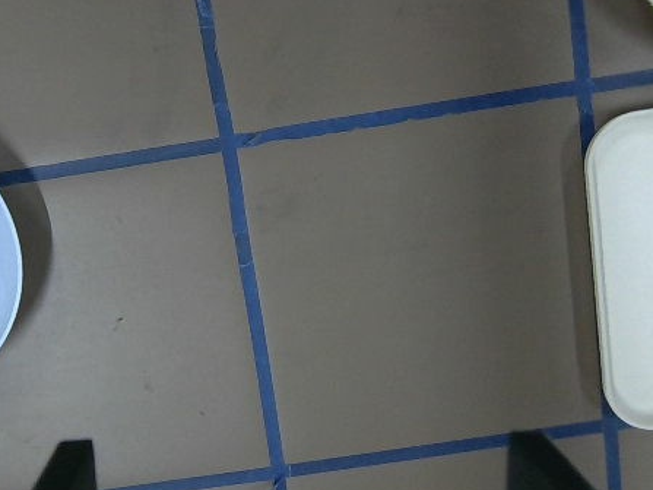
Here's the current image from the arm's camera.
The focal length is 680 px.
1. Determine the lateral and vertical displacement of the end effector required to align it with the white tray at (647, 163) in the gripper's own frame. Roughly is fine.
The alignment correction needed for the white tray at (647, 163) in the tool frame is 26 cm right and 5 cm up.
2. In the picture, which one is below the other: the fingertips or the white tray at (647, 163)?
In the picture, the fingertips are below the white tray at (647, 163).
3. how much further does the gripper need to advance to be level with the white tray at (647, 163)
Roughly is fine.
Moving straight along its axis, the tool tip reaches the level of the white tray at (647, 163) after 30 cm.
